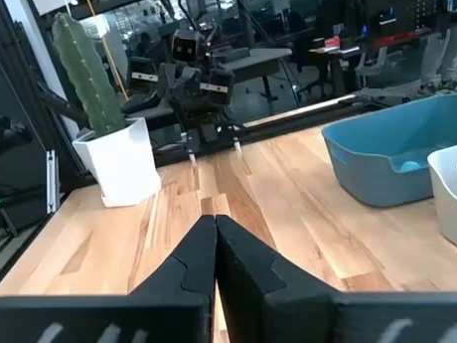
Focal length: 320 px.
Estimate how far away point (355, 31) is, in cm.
234.6
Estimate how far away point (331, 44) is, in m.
2.487
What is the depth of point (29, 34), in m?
3.173
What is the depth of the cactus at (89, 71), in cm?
57.8
